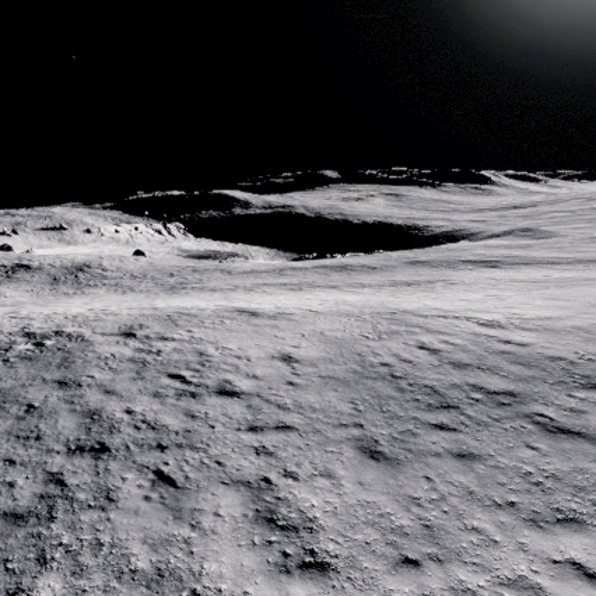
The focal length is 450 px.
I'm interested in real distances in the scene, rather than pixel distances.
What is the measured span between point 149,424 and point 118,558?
4296 millimetres

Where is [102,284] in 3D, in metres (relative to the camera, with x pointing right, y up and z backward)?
(-23.53, 1.57, -54.58)

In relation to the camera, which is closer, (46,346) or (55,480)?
(55,480)

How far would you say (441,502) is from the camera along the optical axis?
7.70 m

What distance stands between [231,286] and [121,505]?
126 ft

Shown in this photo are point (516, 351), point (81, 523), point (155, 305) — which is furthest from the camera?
point (155, 305)

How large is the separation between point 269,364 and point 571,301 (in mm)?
17271

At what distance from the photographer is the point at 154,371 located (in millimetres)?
14535

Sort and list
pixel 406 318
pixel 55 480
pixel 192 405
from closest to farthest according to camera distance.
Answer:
pixel 55 480
pixel 192 405
pixel 406 318

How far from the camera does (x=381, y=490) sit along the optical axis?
813 centimetres

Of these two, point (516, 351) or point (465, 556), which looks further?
point (516, 351)

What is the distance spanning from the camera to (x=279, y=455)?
9.44 meters

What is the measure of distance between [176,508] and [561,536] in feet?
20.5

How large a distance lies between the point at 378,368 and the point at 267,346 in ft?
15.1

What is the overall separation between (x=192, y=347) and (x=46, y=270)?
2253 inches

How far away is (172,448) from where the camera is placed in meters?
9.95

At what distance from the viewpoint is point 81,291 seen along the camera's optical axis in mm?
50518

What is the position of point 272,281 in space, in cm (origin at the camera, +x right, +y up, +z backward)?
(-276, 169, -4821)

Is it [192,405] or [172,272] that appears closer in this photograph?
[192,405]

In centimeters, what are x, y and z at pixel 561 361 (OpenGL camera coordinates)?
(803, -195, -1348)

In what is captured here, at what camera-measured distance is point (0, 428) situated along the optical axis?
11266 millimetres

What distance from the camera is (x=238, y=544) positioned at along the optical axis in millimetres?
7081

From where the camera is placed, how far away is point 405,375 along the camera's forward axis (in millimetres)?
13156
